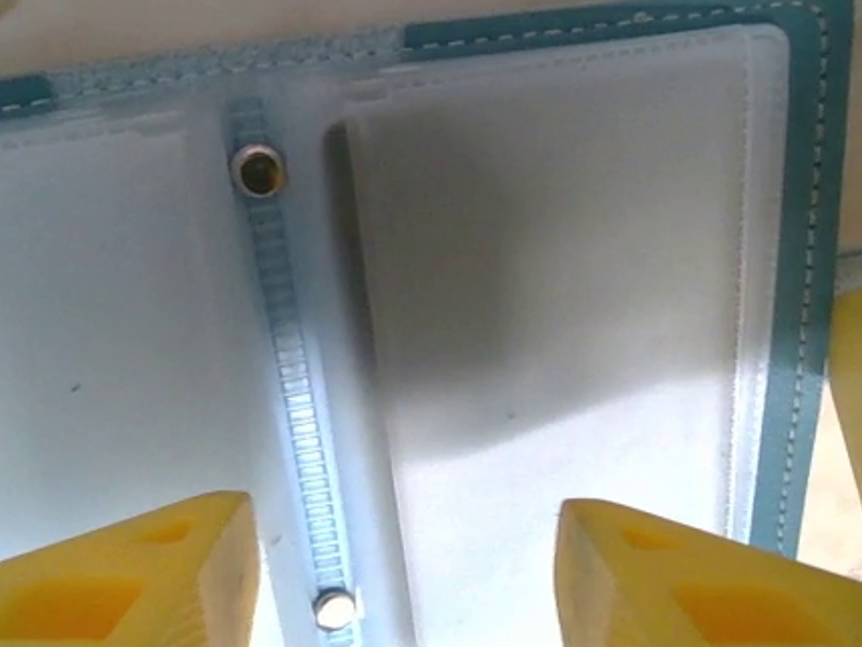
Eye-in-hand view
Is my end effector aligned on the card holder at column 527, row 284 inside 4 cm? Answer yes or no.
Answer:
yes
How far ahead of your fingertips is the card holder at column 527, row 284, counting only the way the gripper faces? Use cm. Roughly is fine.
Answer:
3 cm
